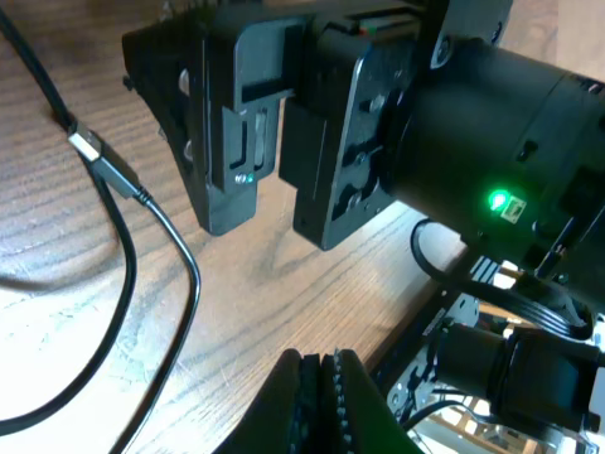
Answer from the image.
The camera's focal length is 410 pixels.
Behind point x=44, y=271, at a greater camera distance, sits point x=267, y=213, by 3 in.
